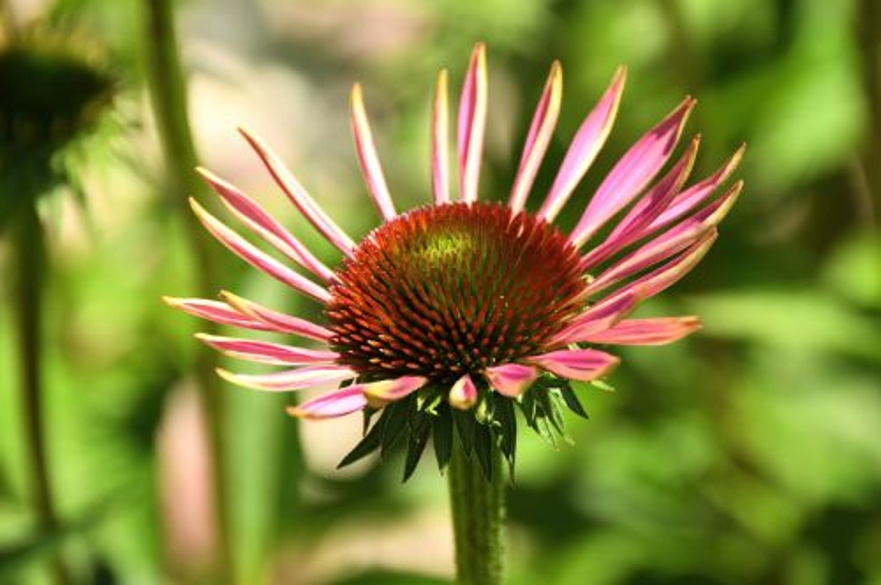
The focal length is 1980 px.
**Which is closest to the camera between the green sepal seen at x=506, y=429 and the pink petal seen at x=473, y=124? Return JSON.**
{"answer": "green sepal"}

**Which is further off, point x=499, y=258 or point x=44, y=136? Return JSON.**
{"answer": "point x=44, y=136"}

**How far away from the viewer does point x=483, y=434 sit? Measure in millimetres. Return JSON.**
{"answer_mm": 219}

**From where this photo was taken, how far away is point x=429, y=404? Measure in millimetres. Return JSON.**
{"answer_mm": 223}

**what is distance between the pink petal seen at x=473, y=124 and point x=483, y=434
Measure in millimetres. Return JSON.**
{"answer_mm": 50}

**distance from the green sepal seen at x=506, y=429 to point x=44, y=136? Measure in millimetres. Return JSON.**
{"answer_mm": 108}

